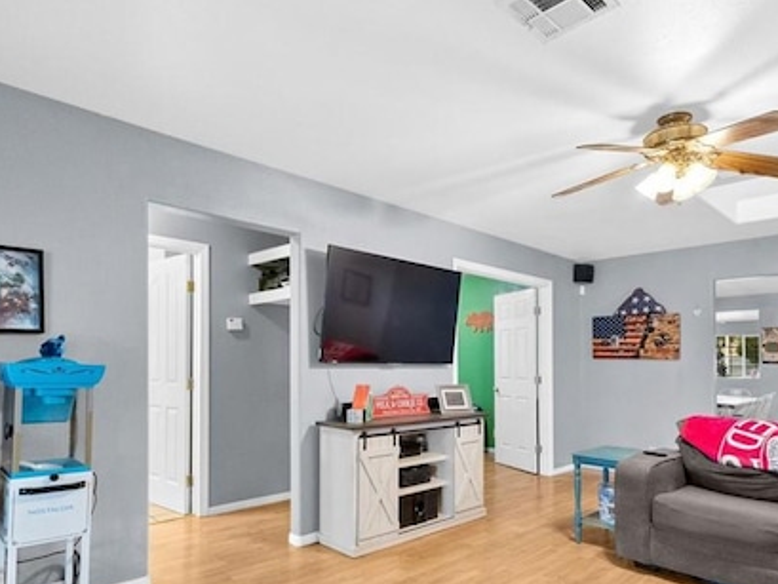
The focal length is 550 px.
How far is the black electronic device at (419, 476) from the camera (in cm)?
418.0
